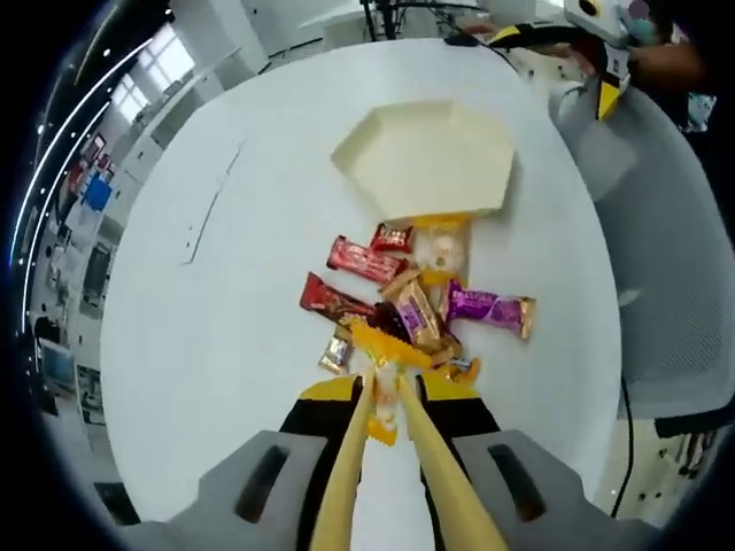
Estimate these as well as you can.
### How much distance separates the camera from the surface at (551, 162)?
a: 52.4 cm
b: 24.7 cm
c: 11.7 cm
b

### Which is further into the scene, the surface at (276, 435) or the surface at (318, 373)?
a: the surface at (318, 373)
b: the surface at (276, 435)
a

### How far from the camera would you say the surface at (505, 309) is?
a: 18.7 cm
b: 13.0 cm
a

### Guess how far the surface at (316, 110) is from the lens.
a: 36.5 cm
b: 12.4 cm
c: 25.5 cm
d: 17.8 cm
a

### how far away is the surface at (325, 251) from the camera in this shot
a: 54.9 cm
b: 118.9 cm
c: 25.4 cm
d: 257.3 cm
c

